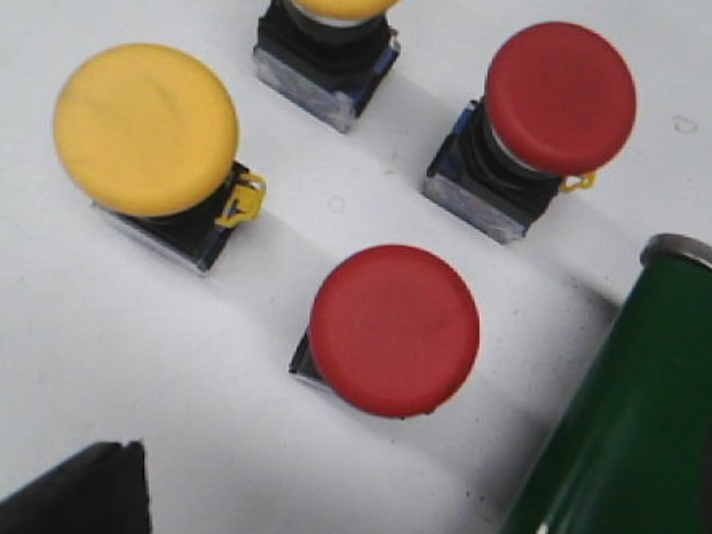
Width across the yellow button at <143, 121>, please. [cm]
3.7 centimeters.
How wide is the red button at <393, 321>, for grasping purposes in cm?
3.7 centimeters.
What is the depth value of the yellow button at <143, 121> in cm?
16.9 centimeters.
